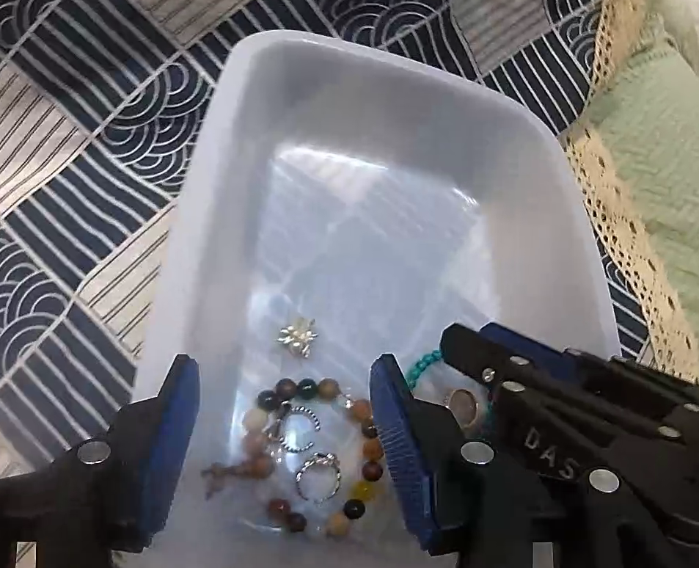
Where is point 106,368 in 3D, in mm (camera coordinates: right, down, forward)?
(-109, 40, 181)

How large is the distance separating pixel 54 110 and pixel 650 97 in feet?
1.524

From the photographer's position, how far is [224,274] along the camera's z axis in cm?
17.7

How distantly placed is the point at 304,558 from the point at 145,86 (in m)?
0.256

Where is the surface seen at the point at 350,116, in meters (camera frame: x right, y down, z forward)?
(0.002, -0.103, 0.266)

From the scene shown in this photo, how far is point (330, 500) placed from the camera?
0.620ft

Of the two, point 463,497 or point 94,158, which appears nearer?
point 463,497

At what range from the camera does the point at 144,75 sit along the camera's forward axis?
8.46 inches

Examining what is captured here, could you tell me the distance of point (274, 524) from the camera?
0.176m

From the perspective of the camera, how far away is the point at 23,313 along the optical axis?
0.177 m

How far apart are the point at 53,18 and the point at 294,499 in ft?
0.874

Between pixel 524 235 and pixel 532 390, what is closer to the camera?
pixel 532 390

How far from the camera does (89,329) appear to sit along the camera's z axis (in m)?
0.185

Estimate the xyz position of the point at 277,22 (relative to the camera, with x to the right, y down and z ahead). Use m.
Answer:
(-0.036, -0.147, 0.222)

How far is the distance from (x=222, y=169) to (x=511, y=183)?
7.74 inches

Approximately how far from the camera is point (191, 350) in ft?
0.448

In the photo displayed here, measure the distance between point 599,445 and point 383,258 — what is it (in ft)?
0.585

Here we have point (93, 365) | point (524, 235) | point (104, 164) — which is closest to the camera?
point (93, 365)

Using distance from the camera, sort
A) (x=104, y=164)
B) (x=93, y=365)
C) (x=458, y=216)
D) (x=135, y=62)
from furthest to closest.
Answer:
(x=458, y=216) > (x=104, y=164) > (x=135, y=62) > (x=93, y=365)

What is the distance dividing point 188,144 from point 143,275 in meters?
0.092

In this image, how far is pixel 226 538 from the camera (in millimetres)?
167

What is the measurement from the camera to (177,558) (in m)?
0.106

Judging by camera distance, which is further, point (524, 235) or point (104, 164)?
point (524, 235)
